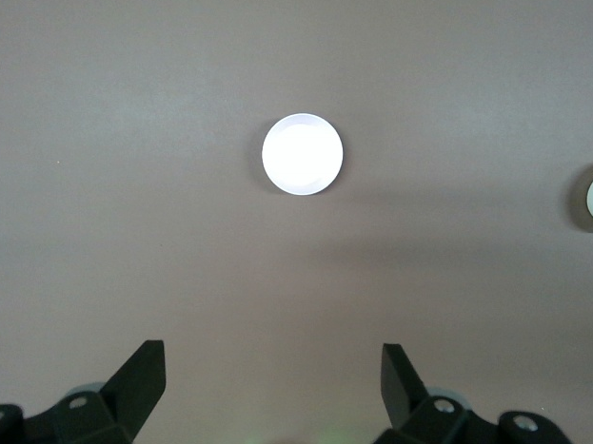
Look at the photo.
So how far is the spot near (302, 153) from the spot at pixel (476, 144)? Tell me briefly.

They're about 28 cm apart.

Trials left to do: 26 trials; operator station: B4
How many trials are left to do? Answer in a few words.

26 trials

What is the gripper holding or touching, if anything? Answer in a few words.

Nothing

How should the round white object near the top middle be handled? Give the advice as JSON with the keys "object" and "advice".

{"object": "round white object", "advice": "Approach slowly, line up with its rim, and use a light grip in case it is fragile."}

What's the camera depth reading for the spot near (302, 153)? Tell me briefly.

That's 59 cm.

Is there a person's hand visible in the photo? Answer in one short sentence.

No, there is no hand in view.

